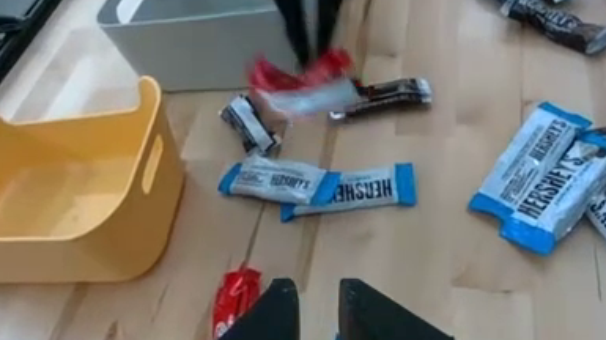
which way to nudge the arm for the orange basket at (x=24, y=203), left or right
Answer:
Looks like left.
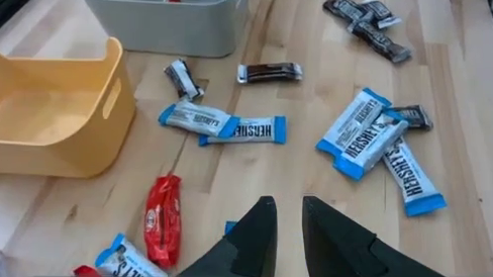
which way to nudge the arm for the orange basket at (x=32, y=115), left or right
Answer:
Looks like left.
